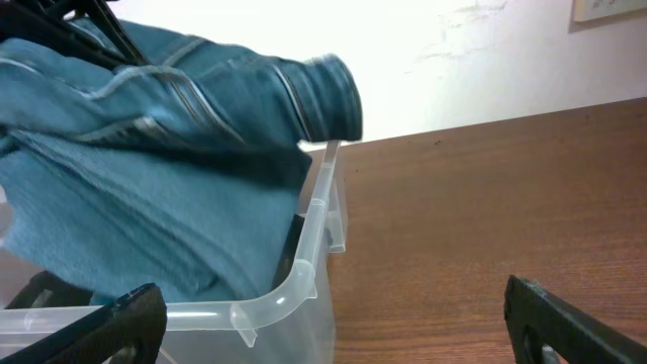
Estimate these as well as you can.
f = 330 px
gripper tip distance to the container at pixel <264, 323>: 6.7 cm
